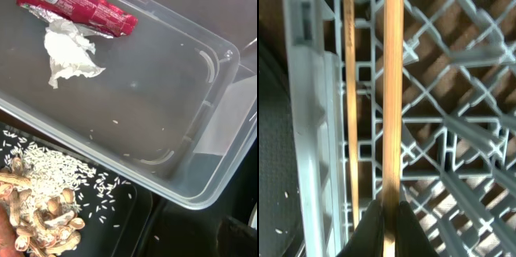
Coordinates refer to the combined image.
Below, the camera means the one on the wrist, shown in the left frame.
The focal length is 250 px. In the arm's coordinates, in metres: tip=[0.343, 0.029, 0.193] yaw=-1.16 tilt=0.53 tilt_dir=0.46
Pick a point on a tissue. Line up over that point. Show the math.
Tissue: at (67, 51)
Spot straight below the gripper: (98, 183)
Gap right in the image ~ -0.033 m
Gap up in the image ~ 0.138 m
Image right, in the arm's axes = (cos(yaw), sin(yaw)) = (cos(-1.16), sin(-1.16)) = (0.399, -0.917)
Image up, in the arm's axes = (-sin(yaw), cos(yaw)) = (0.917, 0.399)
Move = gap right * image right + gap up * image up = -0.033 * (0.399, -0.917) + 0.138 * (0.917, 0.399) = (0.113, 0.085) m
Goal = tip + move = (0.343, 0.029) + (0.113, 0.085) = (0.456, 0.114) m
Length of the move = sqrt(0.113**2 + 0.085**2) = 0.141 m
Already lined up (within 0.02 m)? 0.141 >= 0.02, so no
